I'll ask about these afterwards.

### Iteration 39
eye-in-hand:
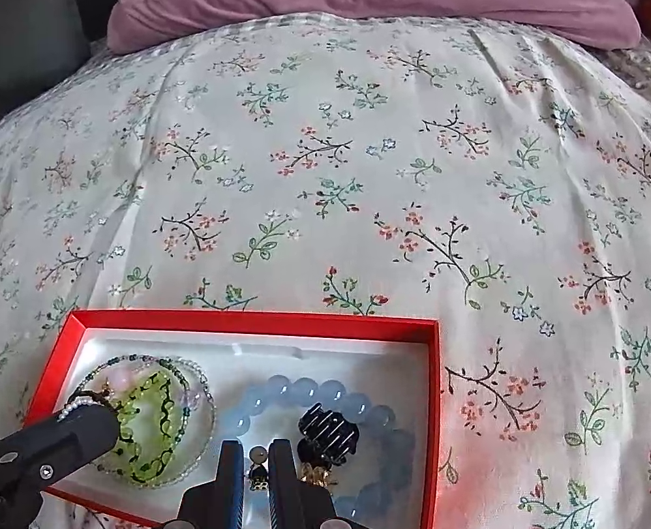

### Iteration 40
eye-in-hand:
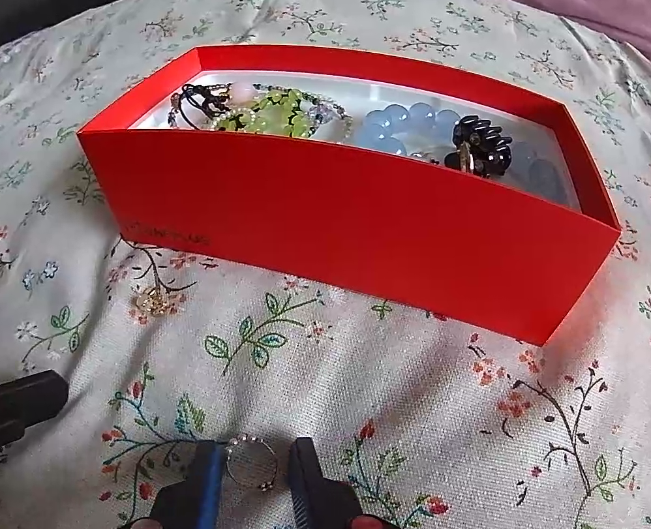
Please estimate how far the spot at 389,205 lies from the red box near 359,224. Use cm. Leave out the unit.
1.3
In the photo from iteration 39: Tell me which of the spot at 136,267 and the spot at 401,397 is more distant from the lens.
spot at 136,267
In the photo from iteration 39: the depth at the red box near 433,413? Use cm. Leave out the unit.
13.2
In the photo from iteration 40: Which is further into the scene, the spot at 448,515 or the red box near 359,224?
red box near 359,224
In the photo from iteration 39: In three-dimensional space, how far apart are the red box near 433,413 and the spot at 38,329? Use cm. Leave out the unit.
26.7
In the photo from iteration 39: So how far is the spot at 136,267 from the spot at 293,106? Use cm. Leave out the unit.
18.1
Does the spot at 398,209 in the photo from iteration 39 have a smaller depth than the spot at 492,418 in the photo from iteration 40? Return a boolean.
False
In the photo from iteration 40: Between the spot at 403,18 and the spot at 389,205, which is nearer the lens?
spot at 389,205
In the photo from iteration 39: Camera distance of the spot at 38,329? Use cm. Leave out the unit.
23.5
